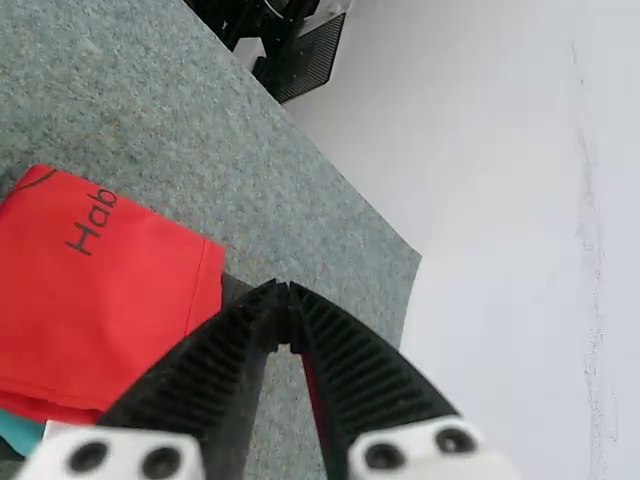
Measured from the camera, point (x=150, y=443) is 7.4 cm away.
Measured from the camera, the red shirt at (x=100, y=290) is 27.3 cm away.
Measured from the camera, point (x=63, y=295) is 25.7 cm away.
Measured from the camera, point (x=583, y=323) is 48.6 cm away.
